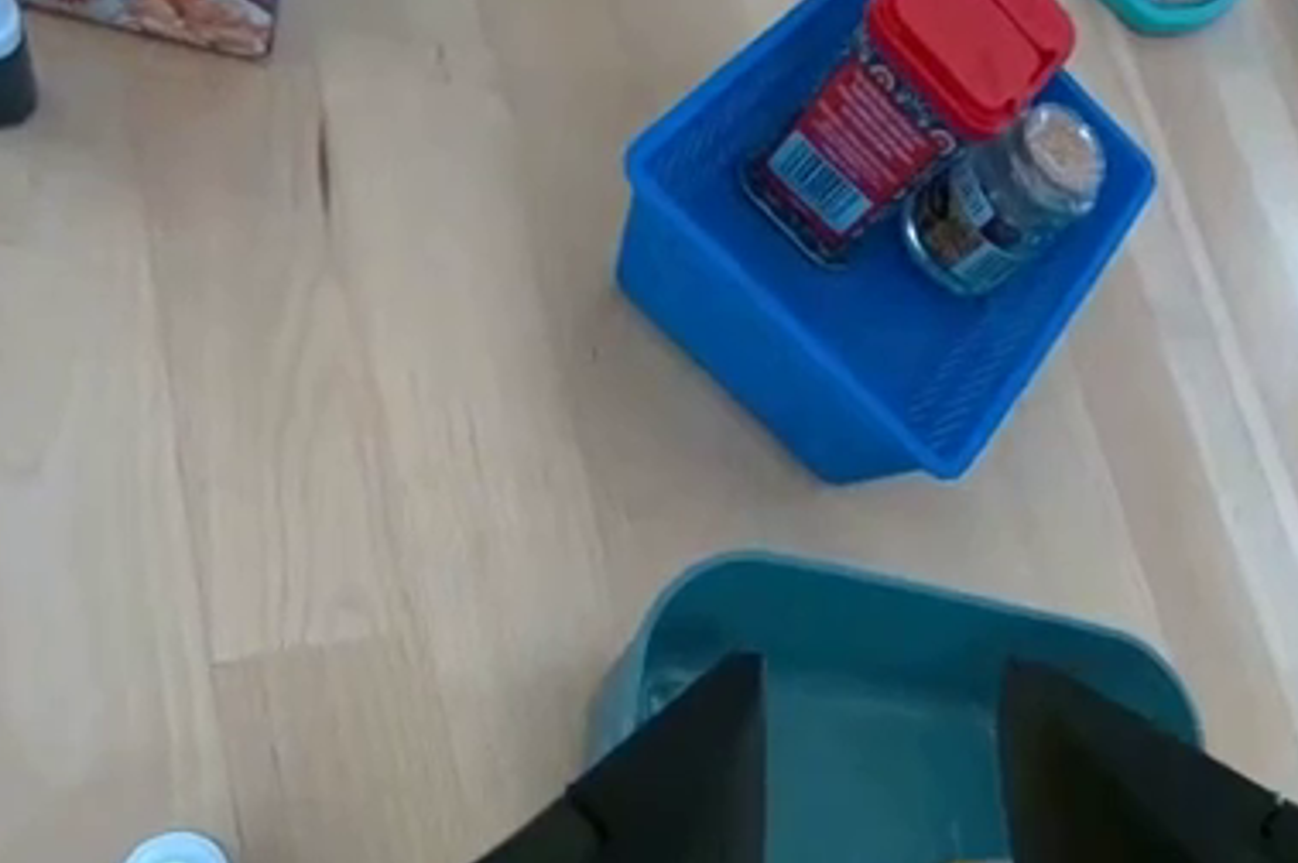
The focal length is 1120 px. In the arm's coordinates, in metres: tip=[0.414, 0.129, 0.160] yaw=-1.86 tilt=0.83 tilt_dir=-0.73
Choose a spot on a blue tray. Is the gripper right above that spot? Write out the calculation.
Blue tray: at (830, 392)
Where the gripper would land: (511, 847)
Gap right in the picture ~ 0.058 m
Gap up in the picture ~ 0.109 m
Picture right, in the arm's axes = (cos(yaw), sin(yaw)) = (cos(-1.86), sin(-1.86)) = (-0.285, -0.958)
Picture up, in the arm's axes = (-sin(yaw), cos(yaw)) = (0.958, -0.285)
Move = gap right * picture right + gap up * picture up = 0.058 * (-0.285, -0.958) + 0.109 * (0.958, -0.285) = (0.088, -0.087) m
New position = tip + move = (0.414, 0.129) + (0.088, -0.087) = (0.502, 0.042) m
Distance to move = sqrt(0.088**2 + (-0.087)**2) = 0.124 m
Lined up (within 0.02 m)? 0.124 >= 0.02, so no
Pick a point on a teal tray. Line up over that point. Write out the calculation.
Teal tray: at (881, 731)
Where the gripper would land: (511, 847)
Gap right in the picture ~ 0.099 m
Gap up in the picture ~ 0.036 m
Picture right, in the arm's axes = (cos(yaw), sin(yaw)) = (cos(-1.86), sin(-1.86)) = (-0.285, -0.958)
Picture up, in the arm's axes = (-sin(yaw), cos(yaw)) = (0.958, -0.285)
Move = gap right * picture right + gap up * picture up = 0.099 * (-0.285, -0.958) + 0.036 * (0.958, -0.285) = (0.006, -0.105) m
New position = tip + move = (0.414, 0.129) + (0.006, -0.105) = (0.420, 0.024) m
Distance to move = sqrt(0.006**2 + (-0.105)**2) = 0.105 m
Already lined up (within 0.02 m)? 0.105 >= 0.02, so no
